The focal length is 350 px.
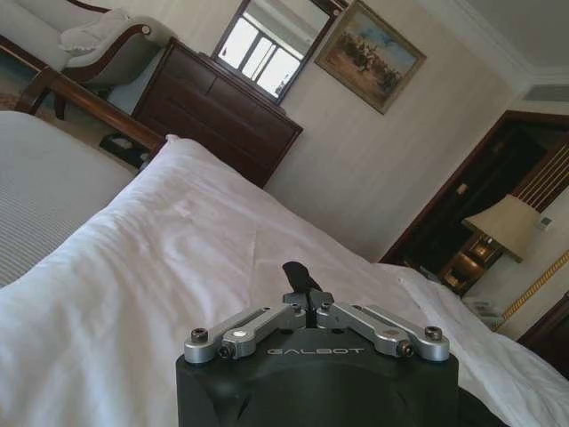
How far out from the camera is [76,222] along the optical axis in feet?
2.73

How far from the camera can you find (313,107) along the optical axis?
3176 millimetres

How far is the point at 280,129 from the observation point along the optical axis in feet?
9.07

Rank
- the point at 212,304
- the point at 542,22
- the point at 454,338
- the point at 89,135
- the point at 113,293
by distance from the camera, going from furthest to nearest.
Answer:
the point at 542,22 > the point at 89,135 > the point at 454,338 > the point at 212,304 > the point at 113,293

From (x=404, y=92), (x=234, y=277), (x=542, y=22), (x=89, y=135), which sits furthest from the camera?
(x=404, y=92)

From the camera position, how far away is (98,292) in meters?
0.45

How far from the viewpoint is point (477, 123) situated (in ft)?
10.95

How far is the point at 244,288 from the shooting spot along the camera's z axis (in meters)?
0.66

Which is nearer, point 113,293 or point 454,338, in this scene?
point 113,293

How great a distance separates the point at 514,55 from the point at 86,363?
390.6cm

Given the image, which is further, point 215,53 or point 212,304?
point 215,53

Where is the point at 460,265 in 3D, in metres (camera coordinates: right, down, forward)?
(1.184, 0.327, 2.361)

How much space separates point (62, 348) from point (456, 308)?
5.332 feet

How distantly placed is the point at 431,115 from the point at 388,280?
2.37 m

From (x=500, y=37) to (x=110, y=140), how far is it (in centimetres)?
334.2

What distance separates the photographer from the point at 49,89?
3.897 feet

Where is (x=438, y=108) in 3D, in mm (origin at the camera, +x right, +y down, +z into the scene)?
(1429, -1014, 3265)

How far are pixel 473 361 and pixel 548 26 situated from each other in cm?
274.3

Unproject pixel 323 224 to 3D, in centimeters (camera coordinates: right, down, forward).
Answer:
(37.8, 7.4, 357.5)

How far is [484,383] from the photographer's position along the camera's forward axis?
101.6cm

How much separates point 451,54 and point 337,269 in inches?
113.27

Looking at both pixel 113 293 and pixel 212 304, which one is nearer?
pixel 113 293

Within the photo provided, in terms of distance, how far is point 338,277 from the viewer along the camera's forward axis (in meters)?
1.05
